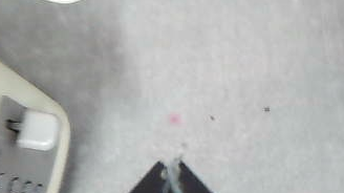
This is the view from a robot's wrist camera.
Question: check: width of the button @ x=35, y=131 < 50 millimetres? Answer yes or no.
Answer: Yes.

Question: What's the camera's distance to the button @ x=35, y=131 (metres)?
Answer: The camera is 0.315 metres from the button @ x=35, y=131.

